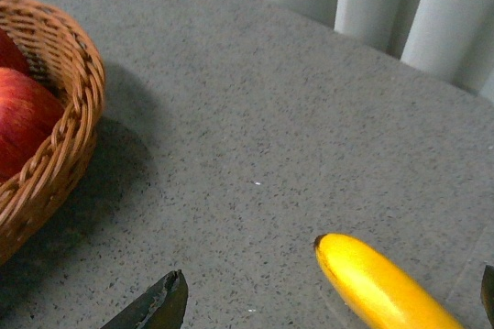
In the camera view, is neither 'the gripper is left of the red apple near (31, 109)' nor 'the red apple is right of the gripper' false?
no
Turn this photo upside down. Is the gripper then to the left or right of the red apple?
left
